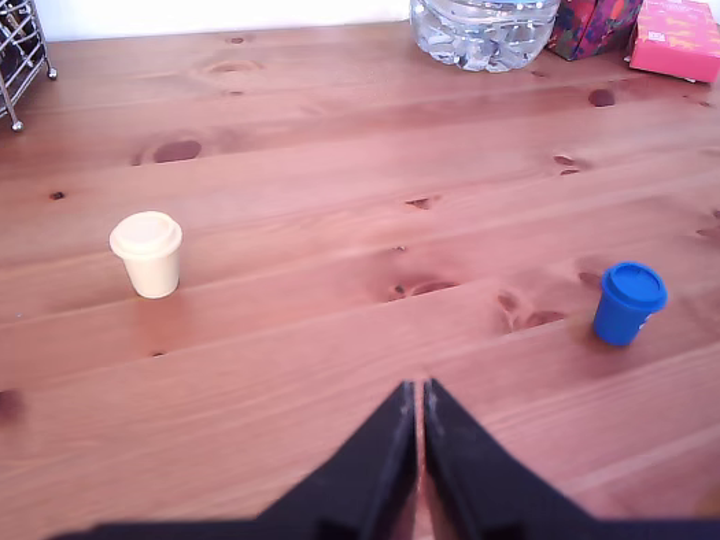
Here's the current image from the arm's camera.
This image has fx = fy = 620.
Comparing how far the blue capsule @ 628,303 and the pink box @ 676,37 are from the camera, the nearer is the blue capsule.
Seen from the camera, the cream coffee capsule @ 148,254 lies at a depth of 34.3 centimeters.
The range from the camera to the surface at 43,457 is 29.7 centimeters.
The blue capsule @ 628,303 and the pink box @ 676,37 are 44.5 centimeters apart.
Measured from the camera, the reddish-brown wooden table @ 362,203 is 45.6 centimeters away.
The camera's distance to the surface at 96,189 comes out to 44.5 centimeters.
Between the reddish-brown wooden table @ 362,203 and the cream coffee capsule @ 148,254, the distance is 16.7 centimeters.
